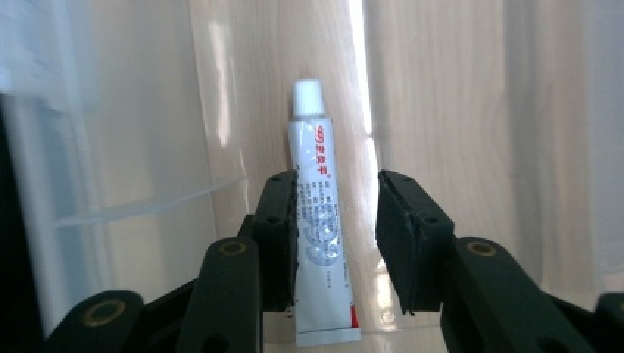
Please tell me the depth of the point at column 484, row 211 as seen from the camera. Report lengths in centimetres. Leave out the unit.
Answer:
17.2
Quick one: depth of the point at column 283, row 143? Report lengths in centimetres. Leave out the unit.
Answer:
16.7
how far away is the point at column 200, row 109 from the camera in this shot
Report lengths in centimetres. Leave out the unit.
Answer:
16.5
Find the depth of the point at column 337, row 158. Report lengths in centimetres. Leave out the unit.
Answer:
16.8
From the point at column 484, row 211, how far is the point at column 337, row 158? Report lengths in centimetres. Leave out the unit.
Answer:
8.5
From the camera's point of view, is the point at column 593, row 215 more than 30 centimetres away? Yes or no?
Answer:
No.
